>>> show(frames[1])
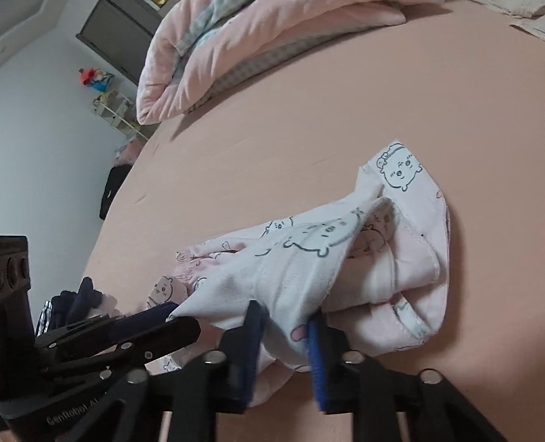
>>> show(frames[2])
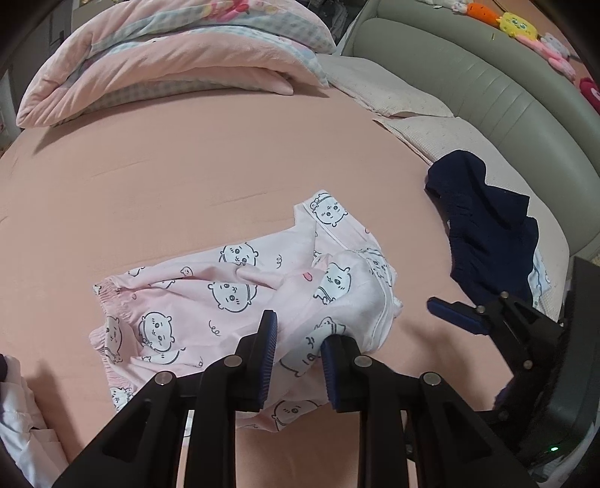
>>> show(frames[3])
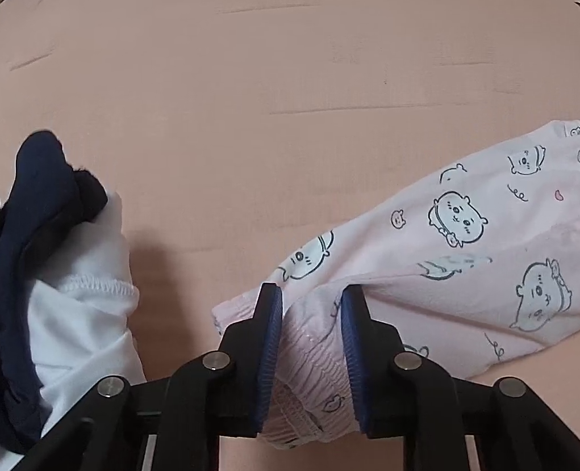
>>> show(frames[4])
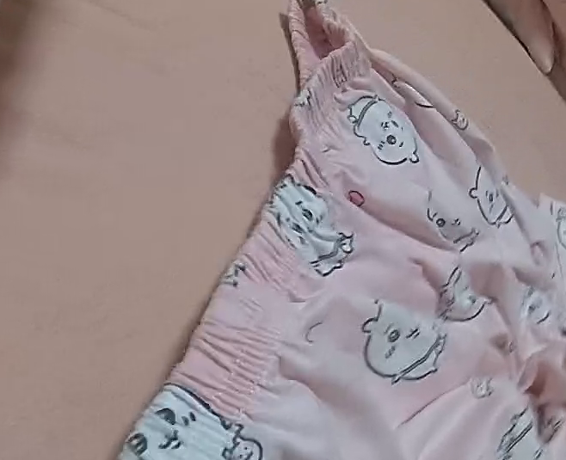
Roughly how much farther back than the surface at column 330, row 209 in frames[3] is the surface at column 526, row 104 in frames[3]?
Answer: Roughly 44 millimetres farther from the camera.
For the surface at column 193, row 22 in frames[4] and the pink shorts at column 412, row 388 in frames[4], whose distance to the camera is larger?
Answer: The surface at column 193, row 22 in frames[4] is deeper.
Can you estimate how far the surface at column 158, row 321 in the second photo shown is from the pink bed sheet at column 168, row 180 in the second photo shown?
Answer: About 195 millimetres apart.
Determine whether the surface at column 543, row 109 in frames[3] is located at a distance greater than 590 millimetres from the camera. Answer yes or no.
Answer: No.
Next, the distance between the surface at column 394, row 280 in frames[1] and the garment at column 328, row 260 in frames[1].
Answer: Around 41 millimetres.
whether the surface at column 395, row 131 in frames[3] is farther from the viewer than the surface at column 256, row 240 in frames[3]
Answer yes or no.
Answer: Yes.
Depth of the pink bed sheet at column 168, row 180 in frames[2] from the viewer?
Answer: The camera is 269 millimetres from the pink bed sheet at column 168, row 180 in frames[2].
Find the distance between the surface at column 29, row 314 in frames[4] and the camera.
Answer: Looks like 123 millimetres.
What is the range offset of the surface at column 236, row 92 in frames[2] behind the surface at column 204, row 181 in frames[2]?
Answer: The surface at column 236, row 92 in frames[2] is 198 millimetres farther back.
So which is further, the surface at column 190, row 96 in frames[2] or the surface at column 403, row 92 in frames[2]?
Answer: The surface at column 403, row 92 in frames[2] is the farther one.
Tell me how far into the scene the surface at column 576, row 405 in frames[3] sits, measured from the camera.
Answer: Around 179 millimetres.
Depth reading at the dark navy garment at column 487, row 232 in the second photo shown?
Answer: I'd estimate 272 millimetres.
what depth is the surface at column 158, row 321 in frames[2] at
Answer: It's roughly 172 millimetres from the lens.
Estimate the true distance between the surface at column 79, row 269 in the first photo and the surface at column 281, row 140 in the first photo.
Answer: Just about 2335 millimetres.
